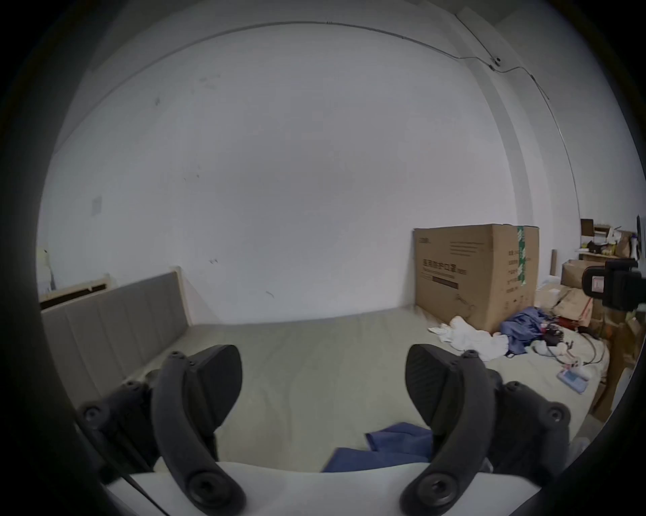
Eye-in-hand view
How far does the camera sit from point <345, 131>? 101.8 centimetres
Looking at this photo, what's the depth of point <279, 302>? 107.6 centimetres
I want to know how far point <330, 133> is from the camera. 101.2 centimetres
Quick check: how far is point <307, 220> from point <330, 133>? 57.1 centimetres
Is point <407, 309> in excess of 53 centimetres from the lens? Yes or no? yes
Kindly provide the distance between point <439, 113> and point <345, 131>. 87.4 centimetres
What's the camera's distance to point <307, 220>? 105.3 centimetres
